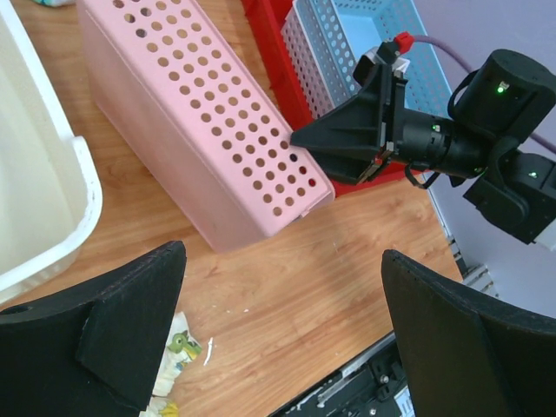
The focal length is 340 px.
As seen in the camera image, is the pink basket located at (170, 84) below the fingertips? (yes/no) No.
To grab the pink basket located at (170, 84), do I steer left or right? Hmm, left.
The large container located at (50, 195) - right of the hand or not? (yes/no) no
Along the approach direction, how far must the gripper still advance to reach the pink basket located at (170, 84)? Something like 17.8cm.
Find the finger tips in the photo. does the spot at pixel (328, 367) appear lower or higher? In the photo, the spot at pixel (328, 367) appears lower than the finger tips.
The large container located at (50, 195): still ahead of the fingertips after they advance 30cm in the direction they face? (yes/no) no
